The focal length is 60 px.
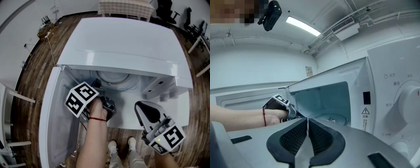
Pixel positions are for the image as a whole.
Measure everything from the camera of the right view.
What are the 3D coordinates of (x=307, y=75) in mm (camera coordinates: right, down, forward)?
(-381, -398, 3038)

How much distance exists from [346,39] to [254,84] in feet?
12.973

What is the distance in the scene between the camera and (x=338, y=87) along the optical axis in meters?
0.401

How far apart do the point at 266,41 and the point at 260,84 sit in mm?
1617

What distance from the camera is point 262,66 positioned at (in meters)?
1.712

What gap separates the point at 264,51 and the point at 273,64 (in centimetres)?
67.1

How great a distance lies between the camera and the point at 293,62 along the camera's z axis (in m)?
2.595

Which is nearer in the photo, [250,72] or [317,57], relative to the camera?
[250,72]

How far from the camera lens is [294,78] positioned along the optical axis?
8.275 ft

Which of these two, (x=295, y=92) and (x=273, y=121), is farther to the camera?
(x=295, y=92)

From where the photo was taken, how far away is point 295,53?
276.0 centimetres

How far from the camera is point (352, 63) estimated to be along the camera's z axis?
3.97 inches

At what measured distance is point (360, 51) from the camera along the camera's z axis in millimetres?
2083

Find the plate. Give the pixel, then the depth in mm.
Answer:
(334, 119), 278 mm

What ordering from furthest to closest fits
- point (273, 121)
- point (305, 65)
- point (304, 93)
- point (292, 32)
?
point (305, 65)
point (292, 32)
point (304, 93)
point (273, 121)

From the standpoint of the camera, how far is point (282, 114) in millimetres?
166

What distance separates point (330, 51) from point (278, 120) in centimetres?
345.8

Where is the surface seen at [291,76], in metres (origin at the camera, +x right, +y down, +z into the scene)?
(-0.945, -0.287, 2.452)
